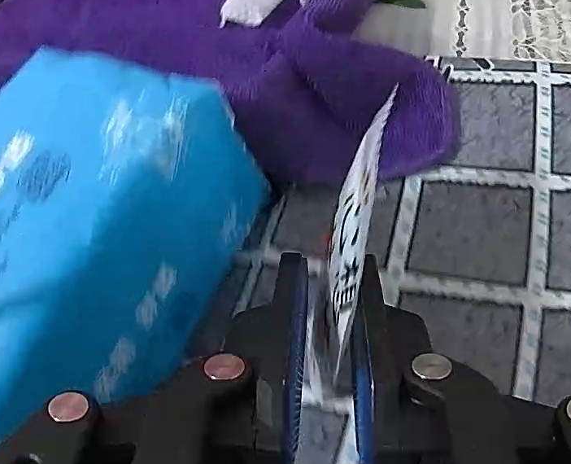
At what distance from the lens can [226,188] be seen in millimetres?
145

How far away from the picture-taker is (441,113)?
160 mm

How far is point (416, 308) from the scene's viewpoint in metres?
0.14

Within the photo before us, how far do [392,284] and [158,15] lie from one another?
0.19 m

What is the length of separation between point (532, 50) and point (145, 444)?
0.662 feet

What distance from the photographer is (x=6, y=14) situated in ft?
0.95

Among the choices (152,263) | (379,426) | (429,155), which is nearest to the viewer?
(379,426)

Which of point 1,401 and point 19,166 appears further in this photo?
point 19,166

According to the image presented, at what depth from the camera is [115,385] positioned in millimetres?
124

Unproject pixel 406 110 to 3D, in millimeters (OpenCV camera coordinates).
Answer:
(40, -40, 160)

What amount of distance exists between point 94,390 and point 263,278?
6.2 cm

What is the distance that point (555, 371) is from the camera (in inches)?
4.82

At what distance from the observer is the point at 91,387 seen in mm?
116

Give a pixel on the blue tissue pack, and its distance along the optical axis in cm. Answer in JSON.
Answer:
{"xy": [47, 229], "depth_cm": 11.0}

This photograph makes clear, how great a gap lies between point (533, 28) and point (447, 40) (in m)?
0.04

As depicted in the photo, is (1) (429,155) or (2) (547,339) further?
(1) (429,155)

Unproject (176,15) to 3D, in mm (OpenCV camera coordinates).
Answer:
(-58, -109, 236)

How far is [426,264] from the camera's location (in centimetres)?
14.7
